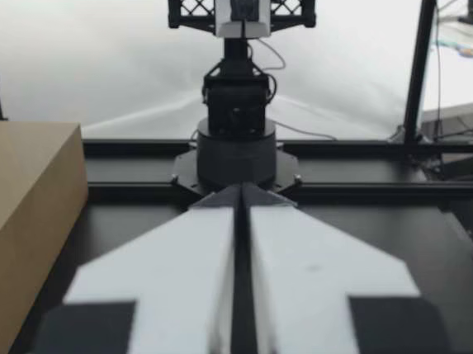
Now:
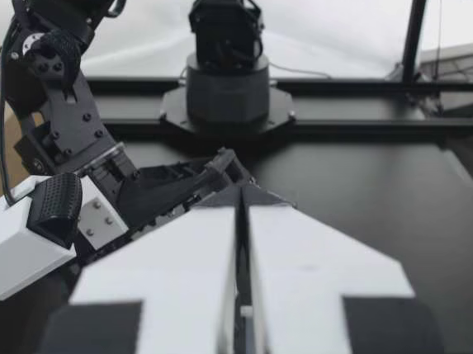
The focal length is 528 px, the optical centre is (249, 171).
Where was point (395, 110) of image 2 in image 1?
[398, 173]
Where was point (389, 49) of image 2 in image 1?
[391, 110]
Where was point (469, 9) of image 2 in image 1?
[468, 69]
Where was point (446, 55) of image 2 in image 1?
[446, 116]
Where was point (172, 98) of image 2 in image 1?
[183, 162]
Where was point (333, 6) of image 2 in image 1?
[337, 71]
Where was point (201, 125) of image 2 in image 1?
[210, 188]
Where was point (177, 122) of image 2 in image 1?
[188, 185]
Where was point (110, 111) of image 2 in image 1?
[122, 174]
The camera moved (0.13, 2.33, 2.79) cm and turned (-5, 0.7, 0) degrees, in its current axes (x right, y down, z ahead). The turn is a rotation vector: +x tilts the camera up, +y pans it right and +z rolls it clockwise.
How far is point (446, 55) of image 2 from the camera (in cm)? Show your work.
Same point in image 1: (446, 116)
Lens distortion: small
Without the rotation = (446, 116) rotated by (5, -0.7, 0) degrees = (441, 69)
Disparity in y = 69 - 55 = 14 px
Pixels from centre = 69 - 171 = -102 px
Depth = (focal length × move down - pixels from centre × move ahead) / disparity = (528 × 2.33 - (-102) × 2.79) / 14 = (1230.24 - (-284.58)) / 14 = 1514.82 / 14 = 108.2 cm
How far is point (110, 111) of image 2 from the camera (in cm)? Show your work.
Same point in image 1: (122, 174)
Lens distortion: small
Without the rotation = (122, 174) rotated by (5, -0.7, 0) degrees = (115, 128)
Disparity in y = 128 - 111 = 17 px
Pixels from centre = 128 - 171 = -43 px
Depth = (focal length × move down - pixels from centre × move ahead) / disparity = (528 × 2.33 - (-43) × 2.79) / 17 = (1230.24 - (-119.97)) / 17 = 1350.21 / 17 = 79.4 cm
